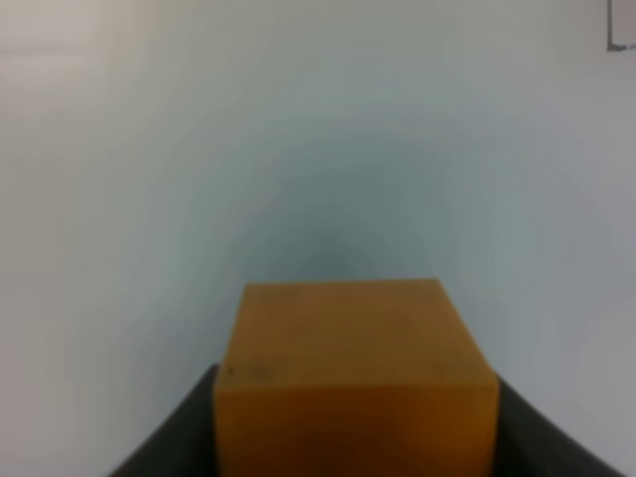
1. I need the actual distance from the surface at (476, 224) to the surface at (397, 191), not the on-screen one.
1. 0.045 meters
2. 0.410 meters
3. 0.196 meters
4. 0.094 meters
1.
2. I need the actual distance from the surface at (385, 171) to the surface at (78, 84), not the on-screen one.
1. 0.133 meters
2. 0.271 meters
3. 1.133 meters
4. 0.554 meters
1.
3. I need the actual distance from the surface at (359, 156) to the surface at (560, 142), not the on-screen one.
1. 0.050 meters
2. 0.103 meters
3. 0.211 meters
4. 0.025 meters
2.
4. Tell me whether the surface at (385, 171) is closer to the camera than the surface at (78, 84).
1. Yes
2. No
2.
